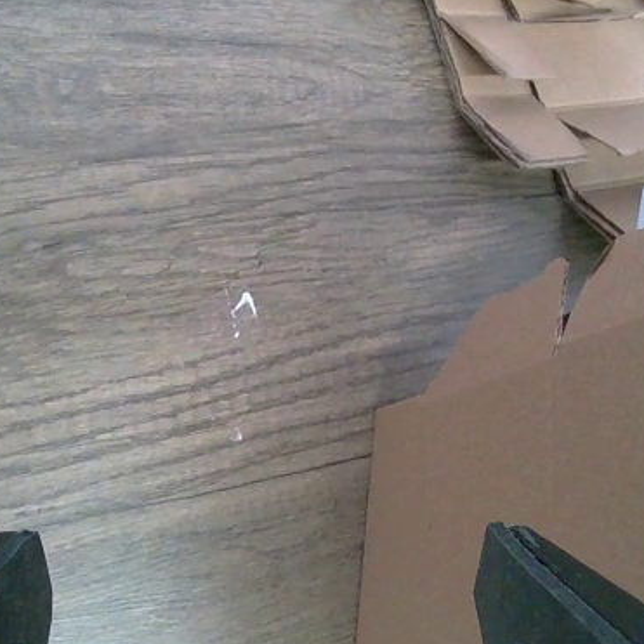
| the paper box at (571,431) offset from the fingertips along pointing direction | 0.096 m |
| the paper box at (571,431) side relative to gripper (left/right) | right |
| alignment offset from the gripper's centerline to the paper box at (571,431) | right 0.091 m / down 0.042 m |
